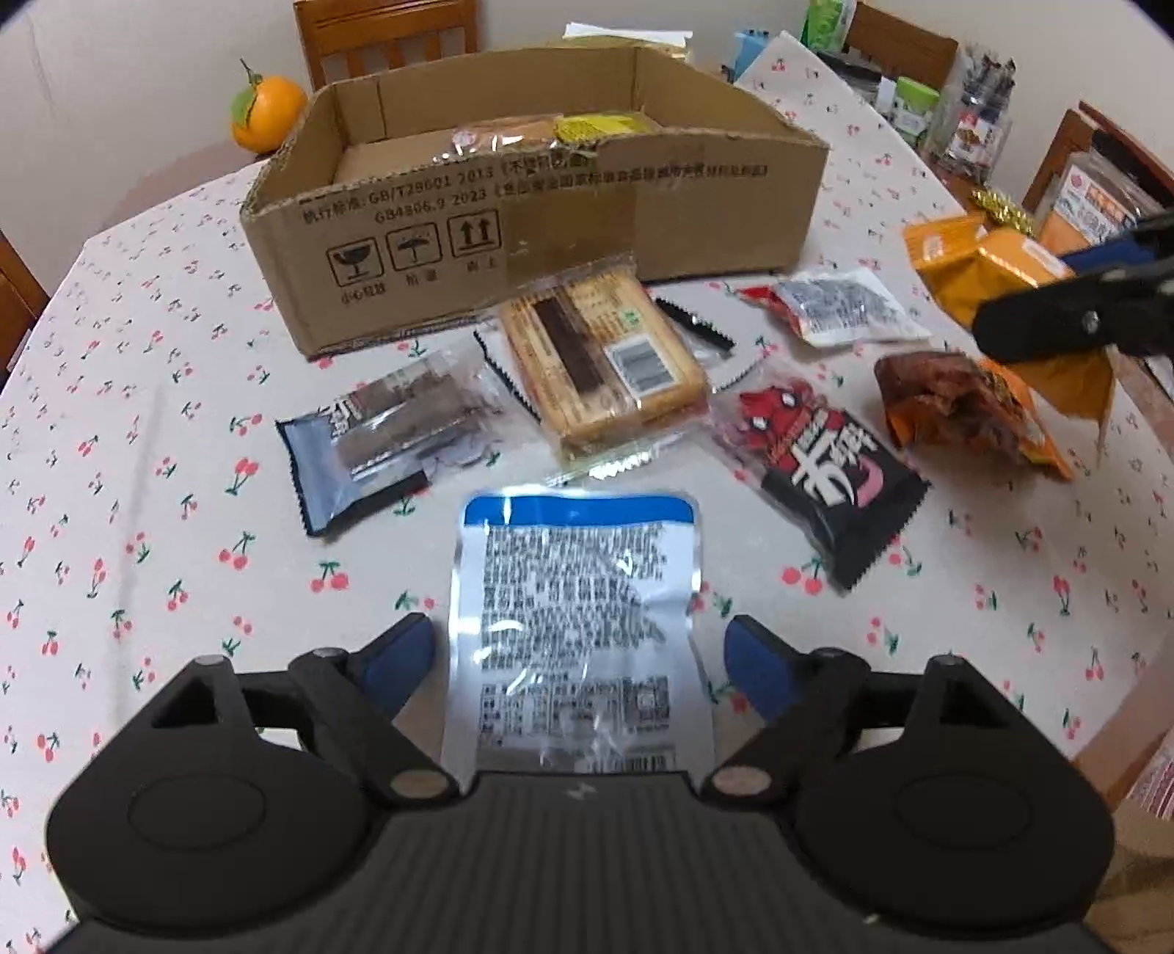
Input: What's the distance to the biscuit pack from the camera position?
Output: 18.4 centimetres
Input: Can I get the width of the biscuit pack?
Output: 5.7 centimetres
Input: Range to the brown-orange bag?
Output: 18.2 centimetres
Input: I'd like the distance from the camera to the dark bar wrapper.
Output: 18.1 centimetres
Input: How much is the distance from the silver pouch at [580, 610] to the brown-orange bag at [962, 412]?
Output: 17.1 centimetres
